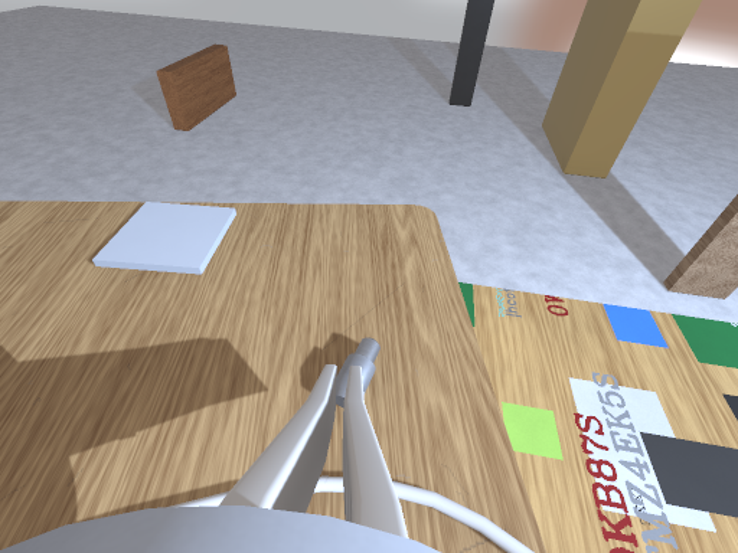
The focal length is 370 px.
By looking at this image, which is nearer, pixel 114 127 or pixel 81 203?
pixel 81 203

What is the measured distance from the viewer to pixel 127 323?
0.20 m

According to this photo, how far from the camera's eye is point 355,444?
0.287 ft

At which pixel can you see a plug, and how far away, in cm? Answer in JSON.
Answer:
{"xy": [362, 359], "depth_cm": 17.5}

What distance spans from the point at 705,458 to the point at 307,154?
179.5cm

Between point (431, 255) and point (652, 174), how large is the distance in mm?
2080

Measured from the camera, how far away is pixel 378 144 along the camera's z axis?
188.7cm

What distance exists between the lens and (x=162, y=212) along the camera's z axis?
0.27 metres

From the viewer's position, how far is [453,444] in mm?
163

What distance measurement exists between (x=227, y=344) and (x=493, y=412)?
0.14 metres

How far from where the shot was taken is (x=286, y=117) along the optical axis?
6.878 feet

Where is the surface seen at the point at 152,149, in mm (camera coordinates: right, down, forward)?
(-1030, -606, 1738)

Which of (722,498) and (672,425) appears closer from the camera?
(722,498)

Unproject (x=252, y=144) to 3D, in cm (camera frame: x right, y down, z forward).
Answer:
(-57.7, -65.6, 182.1)

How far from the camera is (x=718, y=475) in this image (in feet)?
0.52

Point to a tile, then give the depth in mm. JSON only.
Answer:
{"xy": [167, 238], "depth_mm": 249}

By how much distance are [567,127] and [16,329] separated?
2097 millimetres

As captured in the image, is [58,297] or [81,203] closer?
[58,297]

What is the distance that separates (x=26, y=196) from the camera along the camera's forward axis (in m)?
1.41
